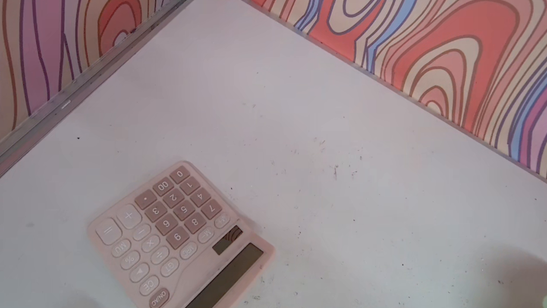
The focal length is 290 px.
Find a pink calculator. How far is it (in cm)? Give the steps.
Position in the image: (185, 257)
Endpoints: (128, 294), (236, 213)
Span in the image = √((236 - 128)² + (294 - 213)²) = 135 px
Real span ≈ 12.0 cm
Depth = focal length × real span / span in the image = 290 × 12.0 / 135 = 25.8 cm
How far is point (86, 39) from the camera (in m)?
0.391
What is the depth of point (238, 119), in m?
0.386
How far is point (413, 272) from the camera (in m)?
0.347
